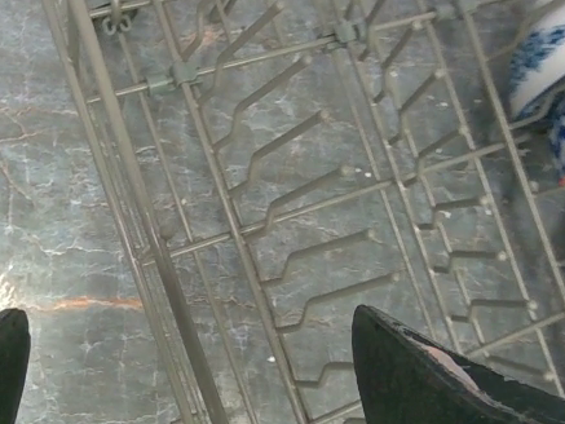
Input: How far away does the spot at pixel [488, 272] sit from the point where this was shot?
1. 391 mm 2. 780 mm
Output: 1
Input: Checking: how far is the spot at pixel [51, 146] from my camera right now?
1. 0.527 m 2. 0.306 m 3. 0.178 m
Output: 2
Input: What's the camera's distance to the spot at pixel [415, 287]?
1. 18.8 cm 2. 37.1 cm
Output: 2
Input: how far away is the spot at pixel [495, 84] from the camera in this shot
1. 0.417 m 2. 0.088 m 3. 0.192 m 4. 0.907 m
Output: 1
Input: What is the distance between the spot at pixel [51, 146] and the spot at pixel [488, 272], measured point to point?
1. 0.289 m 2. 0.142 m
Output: 1
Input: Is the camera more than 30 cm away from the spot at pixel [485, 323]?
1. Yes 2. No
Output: 1
